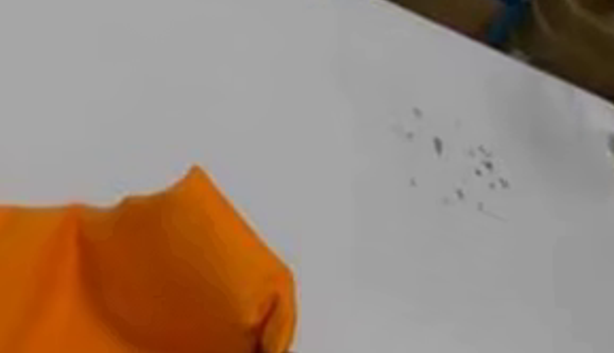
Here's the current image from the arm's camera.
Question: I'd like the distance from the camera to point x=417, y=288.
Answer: 453 mm

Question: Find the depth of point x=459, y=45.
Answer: 668 mm

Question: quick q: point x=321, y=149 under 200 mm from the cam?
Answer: no

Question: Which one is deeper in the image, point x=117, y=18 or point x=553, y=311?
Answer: point x=553, y=311

